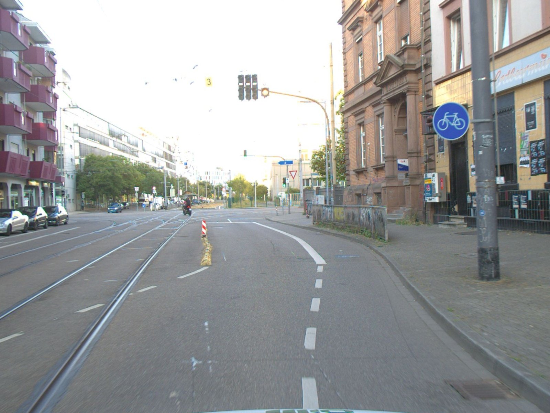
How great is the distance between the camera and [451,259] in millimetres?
12122

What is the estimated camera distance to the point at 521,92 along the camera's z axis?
51.1 feet

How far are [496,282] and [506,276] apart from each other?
61cm

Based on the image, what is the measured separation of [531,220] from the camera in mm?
15194

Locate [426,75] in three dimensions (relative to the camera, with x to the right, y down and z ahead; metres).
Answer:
(5.88, -4.83, 21.44)

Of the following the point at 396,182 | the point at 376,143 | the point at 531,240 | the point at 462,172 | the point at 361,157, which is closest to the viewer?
the point at 531,240

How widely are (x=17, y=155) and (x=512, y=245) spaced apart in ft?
105

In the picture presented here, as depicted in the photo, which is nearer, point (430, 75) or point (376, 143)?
point (430, 75)

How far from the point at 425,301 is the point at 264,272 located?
4.40 m

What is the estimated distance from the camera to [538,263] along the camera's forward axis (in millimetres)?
10580

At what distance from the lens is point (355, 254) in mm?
15399

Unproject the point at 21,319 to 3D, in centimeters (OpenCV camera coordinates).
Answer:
(-353, 149, 775)

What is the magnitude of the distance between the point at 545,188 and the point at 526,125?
182 centimetres

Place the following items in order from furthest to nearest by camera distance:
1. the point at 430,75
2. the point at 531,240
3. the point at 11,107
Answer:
the point at 11,107
the point at 430,75
the point at 531,240

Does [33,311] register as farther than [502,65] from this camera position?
No

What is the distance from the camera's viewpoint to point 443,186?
65.7ft

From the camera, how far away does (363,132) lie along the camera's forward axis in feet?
99.7

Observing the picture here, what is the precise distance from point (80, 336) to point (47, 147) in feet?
145

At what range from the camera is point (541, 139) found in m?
14.9

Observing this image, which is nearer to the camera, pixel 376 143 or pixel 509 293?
pixel 509 293

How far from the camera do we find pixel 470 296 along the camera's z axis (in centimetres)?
799

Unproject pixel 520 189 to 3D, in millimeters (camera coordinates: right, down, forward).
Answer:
(7047, -476, 15836)

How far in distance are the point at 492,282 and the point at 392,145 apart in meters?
16.4
